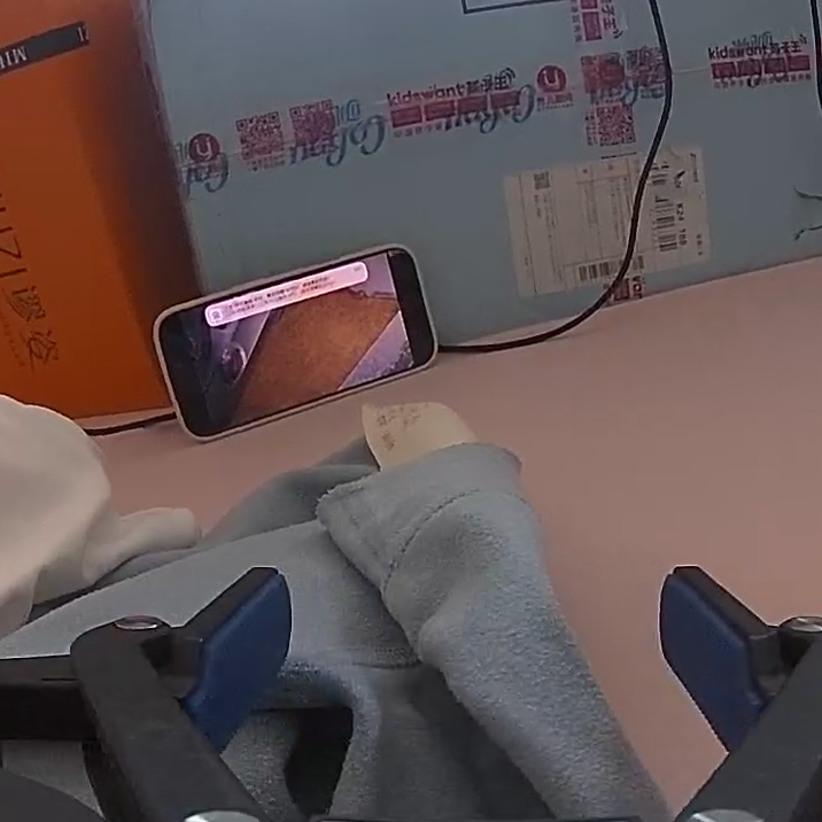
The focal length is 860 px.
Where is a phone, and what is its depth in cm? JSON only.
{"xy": [251, 355], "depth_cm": 44.8}
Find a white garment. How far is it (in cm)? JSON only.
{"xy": [2, 516], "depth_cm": 22.2}
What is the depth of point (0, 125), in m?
0.419
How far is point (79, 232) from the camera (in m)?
0.449
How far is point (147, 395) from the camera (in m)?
0.492
